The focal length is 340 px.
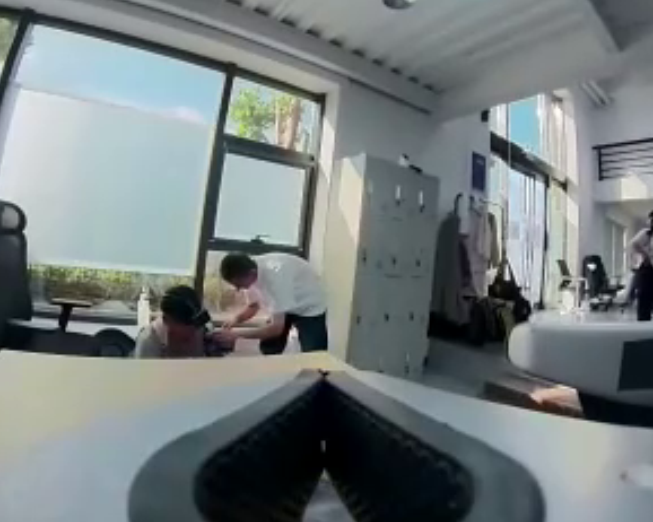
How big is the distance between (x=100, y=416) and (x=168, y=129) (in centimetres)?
232.7

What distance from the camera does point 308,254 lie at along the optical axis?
2993 mm

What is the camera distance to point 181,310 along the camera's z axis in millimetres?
1550

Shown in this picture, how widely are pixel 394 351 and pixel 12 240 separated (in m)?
2.65

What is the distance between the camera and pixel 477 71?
8.981 ft

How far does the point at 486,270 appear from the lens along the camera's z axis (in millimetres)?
3407

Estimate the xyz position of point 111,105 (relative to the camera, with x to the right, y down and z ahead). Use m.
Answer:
(-1.595, -1.110, 2.083)

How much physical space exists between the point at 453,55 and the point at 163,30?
2385 millimetres

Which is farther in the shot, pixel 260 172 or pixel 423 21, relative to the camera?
pixel 260 172

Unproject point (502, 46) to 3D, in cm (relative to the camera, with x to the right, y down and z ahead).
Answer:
(146.6, -170.3, 226.5)

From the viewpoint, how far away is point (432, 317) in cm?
344.7

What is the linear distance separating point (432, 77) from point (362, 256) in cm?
201.7

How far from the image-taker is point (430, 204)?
2.82 metres

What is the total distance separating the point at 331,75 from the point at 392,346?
7.682 ft

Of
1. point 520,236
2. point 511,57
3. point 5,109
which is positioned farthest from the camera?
point 520,236

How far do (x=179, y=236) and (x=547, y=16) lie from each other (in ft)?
10.42

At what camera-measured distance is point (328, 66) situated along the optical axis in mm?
2602

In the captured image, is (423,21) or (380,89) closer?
(423,21)

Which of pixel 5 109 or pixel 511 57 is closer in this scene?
pixel 5 109

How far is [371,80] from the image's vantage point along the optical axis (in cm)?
281.0

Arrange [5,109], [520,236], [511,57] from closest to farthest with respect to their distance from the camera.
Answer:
1. [5,109]
2. [511,57]
3. [520,236]

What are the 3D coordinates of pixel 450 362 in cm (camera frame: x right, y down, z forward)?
(117.1, 98.4, 315.1)

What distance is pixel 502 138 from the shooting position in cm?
467.8
